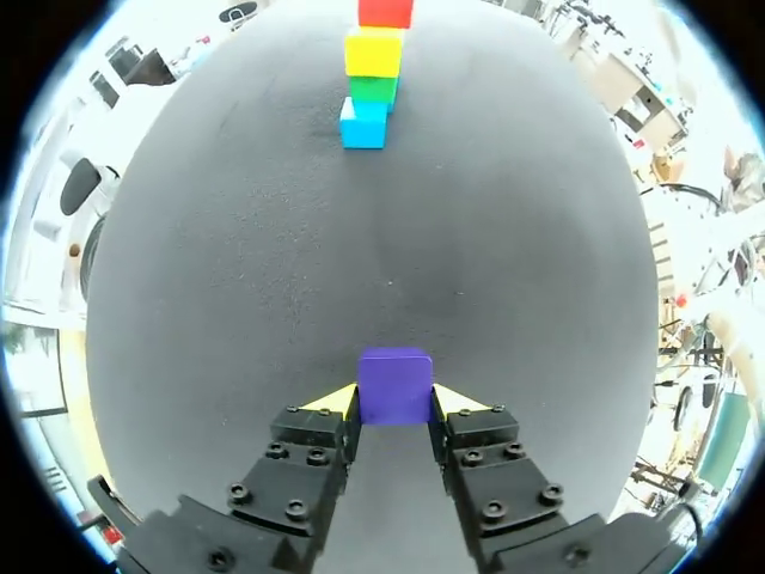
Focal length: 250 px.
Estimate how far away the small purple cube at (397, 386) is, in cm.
10.6
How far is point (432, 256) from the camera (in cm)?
15.8
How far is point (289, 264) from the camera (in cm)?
15.1
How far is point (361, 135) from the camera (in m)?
0.151
